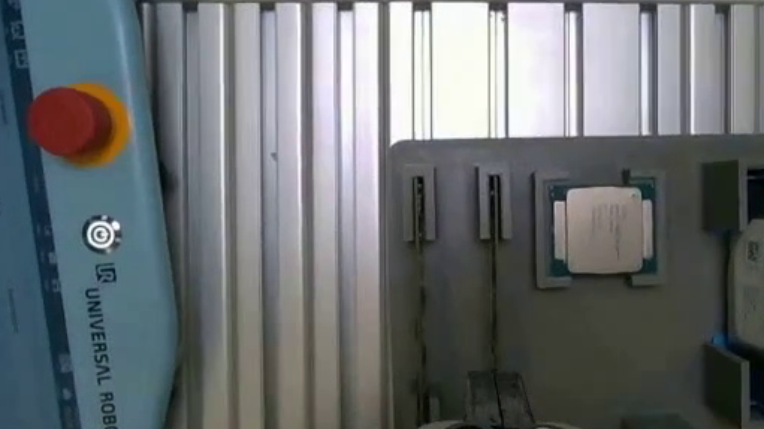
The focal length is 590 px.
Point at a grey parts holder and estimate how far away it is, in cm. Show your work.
Position in the image: (604, 349)
Endpoints: (389, 314), (724, 310)
Size in the image = √((724 - 389)² + (314 - 310)²) = 335 px
Real size ≈ 17.3 cm
Depth = focal length · real size / size in the image = 590 · 17.3 / 335 = 30.5 cm
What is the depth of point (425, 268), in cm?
30.0
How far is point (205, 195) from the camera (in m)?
0.306
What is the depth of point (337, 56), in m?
0.309
